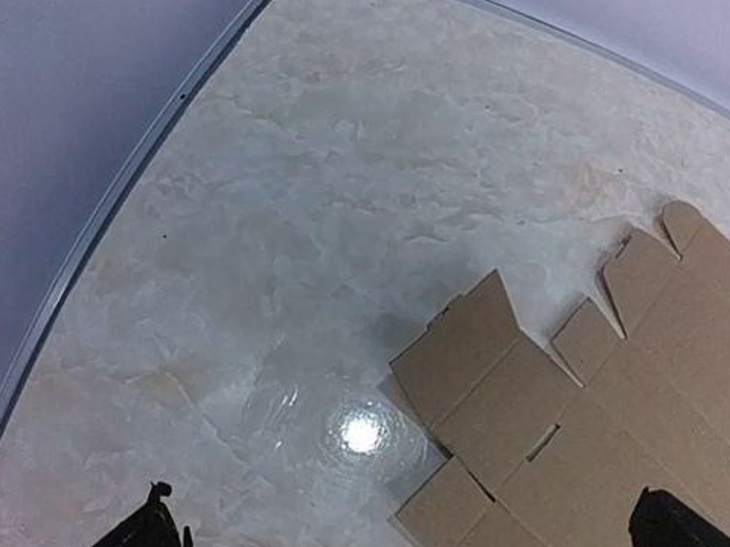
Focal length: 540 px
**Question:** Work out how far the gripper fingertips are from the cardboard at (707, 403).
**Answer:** 12.6 inches

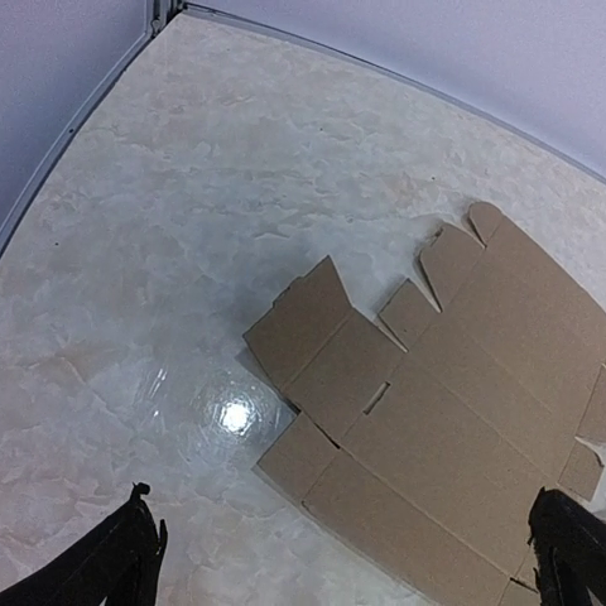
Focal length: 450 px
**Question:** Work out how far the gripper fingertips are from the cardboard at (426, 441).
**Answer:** 9.3 inches

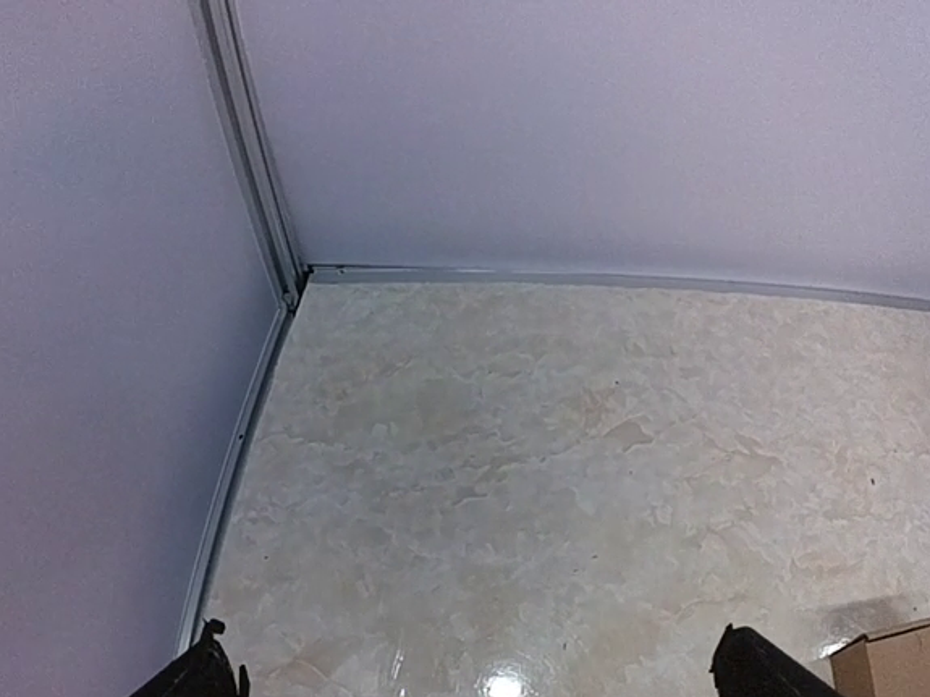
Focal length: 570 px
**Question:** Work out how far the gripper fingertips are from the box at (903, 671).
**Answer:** 15.0 inches

